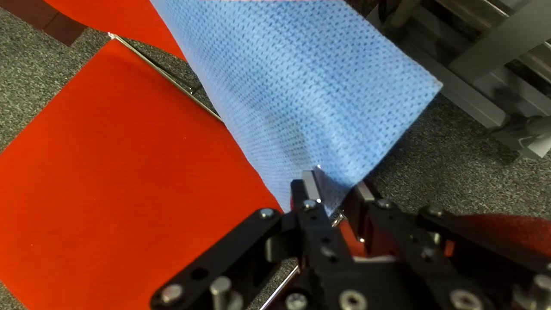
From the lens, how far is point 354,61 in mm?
149

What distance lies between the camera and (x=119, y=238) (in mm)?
469

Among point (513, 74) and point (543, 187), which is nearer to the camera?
point (513, 74)

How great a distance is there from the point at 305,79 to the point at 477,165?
0.92 m

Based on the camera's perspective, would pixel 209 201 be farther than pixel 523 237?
Yes

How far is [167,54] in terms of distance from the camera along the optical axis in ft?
3.19

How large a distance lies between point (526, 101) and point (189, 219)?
0.91m

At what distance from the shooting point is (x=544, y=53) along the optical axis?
0.74 metres

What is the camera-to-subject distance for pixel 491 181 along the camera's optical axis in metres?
0.86

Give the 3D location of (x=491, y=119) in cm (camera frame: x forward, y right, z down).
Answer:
(79.4, 59.3, -9.6)

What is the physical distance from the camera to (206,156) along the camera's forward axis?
0.49 m

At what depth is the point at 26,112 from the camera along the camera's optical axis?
0.99 m

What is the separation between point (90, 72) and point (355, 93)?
515 millimetres

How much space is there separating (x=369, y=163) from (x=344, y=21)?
0.07 m

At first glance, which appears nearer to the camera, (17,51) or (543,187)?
(543,187)

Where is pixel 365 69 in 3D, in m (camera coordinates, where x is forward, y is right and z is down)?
(0.148, 0.047, -0.042)

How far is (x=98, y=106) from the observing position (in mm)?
499
